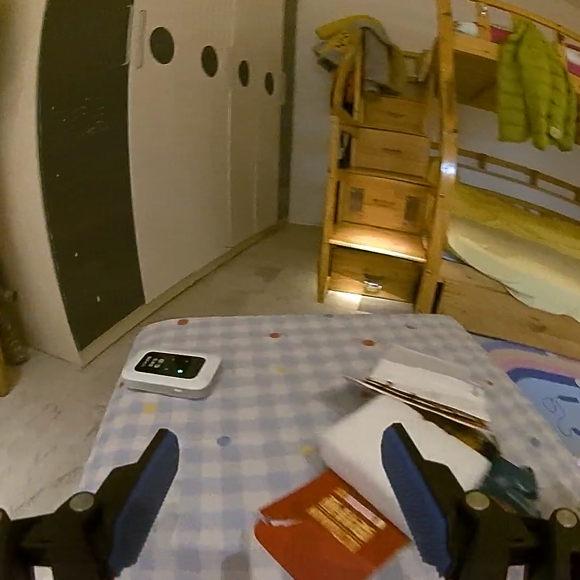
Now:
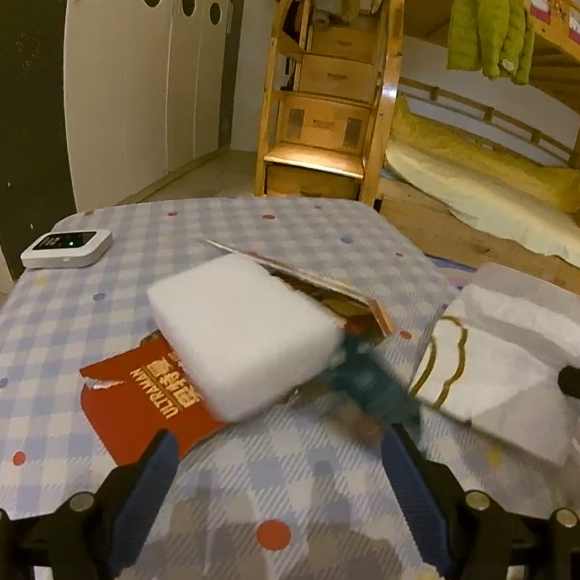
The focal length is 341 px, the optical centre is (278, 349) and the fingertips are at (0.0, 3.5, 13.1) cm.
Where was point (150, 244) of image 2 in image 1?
[261, 374]
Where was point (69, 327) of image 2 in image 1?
[198, 474]
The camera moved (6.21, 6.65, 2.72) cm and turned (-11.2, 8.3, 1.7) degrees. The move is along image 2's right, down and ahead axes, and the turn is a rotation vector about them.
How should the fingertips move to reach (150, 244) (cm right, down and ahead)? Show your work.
Match in image 1: (261, 374)
Lens distortion: too large to triangulate
Depth ≈ 31.8 cm
Right of the camera ≈ -13.1 cm
Down from the camera ≈ -10.7 cm
Offset = (right, down, depth) - fingertips = (-13.1, -10.7, 31.8) - (0.0, 3.5, 13.1) = (-13.1, -14.2, 18.7) cm
Is that point where the fingertips would close? no
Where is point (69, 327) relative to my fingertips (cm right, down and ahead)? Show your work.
Match in image 1: (198, 474)
Lens distortion: too large to triangulate
Depth ≈ 22.0 cm
Right of the camera ≈ -15.7 cm
Down from the camera ≈ -1.6 cm
Offset = (right, down, depth) - fingertips = (-15.7, -1.6, 22.0) - (0.0, 3.5, 13.1) = (-15.7, -5.1, 8.9) cm
Is that point where the fingertips would close? no
